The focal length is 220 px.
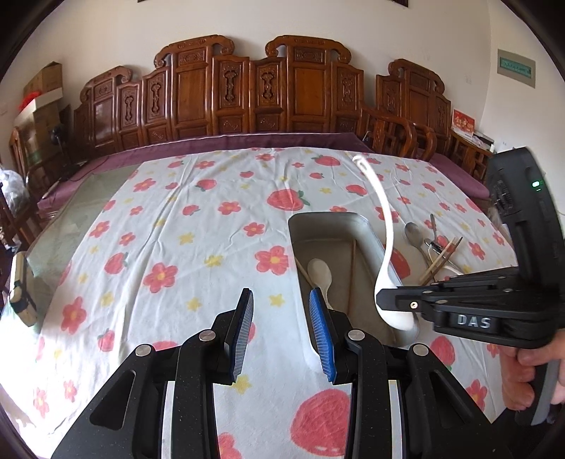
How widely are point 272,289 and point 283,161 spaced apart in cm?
40.4

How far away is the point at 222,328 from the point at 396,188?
55.3 cm

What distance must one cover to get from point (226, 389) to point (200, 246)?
218mm

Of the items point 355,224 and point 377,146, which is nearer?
point 355,224

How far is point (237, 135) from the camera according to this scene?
3.545 feet

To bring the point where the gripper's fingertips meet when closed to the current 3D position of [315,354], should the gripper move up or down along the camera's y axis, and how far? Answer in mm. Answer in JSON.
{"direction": "down", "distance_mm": 66}

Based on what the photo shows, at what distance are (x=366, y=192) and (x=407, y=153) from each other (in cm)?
51.9

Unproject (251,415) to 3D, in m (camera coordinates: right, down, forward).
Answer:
(-0.030, 0.172, 0.161)

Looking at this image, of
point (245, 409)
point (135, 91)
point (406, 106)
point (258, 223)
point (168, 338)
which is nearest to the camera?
point (245, 409)

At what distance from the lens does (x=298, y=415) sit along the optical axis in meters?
0.163

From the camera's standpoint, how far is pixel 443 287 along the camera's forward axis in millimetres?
144

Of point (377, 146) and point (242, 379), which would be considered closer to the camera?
point (242, 379)

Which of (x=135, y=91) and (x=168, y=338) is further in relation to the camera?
(x=135, y=91)

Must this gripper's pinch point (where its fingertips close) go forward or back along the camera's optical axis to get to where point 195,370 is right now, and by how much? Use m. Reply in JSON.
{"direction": "back", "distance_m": 0.072}

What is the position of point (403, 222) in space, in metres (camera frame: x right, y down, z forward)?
(0.245, -0.036, 0.392)

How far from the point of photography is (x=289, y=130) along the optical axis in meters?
1.174

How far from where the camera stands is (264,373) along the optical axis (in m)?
0.196

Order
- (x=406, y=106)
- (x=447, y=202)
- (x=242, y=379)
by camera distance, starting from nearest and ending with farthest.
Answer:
(x=242, y=379)
(x=447, y=202)
(x=406, y=106)

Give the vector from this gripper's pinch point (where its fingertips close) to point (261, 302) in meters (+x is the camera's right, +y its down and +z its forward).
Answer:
(-0.025, 0.042, 0.130)

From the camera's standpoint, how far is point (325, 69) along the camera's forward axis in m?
0.978

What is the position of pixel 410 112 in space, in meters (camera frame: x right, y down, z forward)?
(0.879, -0.876, 1.111)

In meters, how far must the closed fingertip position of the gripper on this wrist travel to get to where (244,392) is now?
0.135

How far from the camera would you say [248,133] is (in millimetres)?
1161

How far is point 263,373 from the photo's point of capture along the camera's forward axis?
0.645ft

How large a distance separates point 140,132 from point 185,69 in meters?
0.488

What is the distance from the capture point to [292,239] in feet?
1.077

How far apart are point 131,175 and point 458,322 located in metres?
0.755
